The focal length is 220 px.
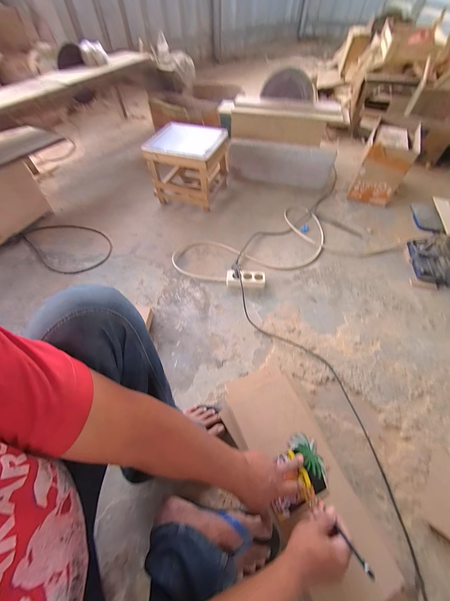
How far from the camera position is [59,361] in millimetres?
251

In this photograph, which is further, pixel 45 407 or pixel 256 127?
pixel 256 127

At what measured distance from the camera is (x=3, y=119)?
1.008 metres

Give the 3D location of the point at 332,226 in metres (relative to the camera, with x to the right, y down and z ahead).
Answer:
(0.543, -0.374, 1.110)

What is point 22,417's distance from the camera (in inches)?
8.04

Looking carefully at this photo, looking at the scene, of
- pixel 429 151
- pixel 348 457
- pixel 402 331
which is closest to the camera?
pixel 348 457

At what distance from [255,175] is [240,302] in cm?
91.0

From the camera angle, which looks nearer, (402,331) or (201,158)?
(402,331)

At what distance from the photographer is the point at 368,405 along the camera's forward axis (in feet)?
2.153

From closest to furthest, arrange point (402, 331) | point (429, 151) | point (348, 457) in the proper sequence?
point (348, 457), point (402, 331), point (429, 151)

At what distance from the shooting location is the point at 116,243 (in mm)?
1079

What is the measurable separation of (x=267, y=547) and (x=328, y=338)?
567mm

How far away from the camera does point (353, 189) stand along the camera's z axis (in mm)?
1185

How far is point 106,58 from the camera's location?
4.214 ft

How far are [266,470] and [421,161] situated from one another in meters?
1.980

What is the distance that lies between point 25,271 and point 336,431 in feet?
4.350

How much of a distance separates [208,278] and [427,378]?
818mm

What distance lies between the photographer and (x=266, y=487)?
42.2 cm

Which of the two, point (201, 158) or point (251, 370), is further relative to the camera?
point (201, 158)

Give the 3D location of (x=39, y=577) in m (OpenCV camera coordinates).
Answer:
(-0.160, 0.238, 0.190)

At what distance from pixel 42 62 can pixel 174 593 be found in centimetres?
235.8

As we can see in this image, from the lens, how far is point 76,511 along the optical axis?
0.254m

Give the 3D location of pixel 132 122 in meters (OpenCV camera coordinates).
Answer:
(-0.784, -1.508, 1.870)
